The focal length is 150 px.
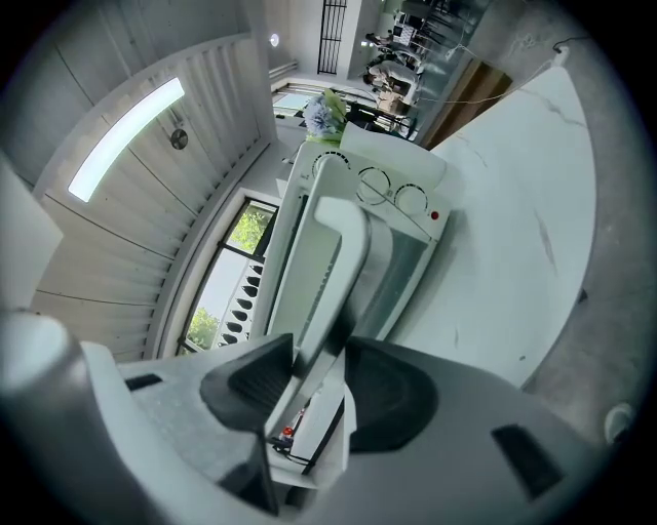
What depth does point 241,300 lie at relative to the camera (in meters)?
2.10

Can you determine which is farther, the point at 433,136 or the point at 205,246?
the point at 205,246

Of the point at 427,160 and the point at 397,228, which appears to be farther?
the point at 427,160

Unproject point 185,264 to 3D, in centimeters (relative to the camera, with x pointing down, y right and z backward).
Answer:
(3.8, -192.1, -177.6)

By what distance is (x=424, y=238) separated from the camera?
0.22m

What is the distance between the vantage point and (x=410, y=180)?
0.634 feet

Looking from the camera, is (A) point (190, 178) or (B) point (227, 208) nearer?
(A) point (190, 178)

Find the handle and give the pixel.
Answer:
[344, 241]

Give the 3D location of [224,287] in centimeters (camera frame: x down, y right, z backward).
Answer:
(40.6, -149.5, -214.8)

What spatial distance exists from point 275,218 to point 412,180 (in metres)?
2.49

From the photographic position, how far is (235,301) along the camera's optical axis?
209.0cm

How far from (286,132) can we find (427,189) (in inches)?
145.36

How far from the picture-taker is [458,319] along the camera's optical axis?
0.15 meters

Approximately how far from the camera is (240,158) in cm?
228.4

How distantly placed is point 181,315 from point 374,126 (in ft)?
15.42

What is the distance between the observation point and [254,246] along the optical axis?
234.5 cm

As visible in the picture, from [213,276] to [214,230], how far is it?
2.397 feet

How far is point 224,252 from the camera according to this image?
89.73 inches
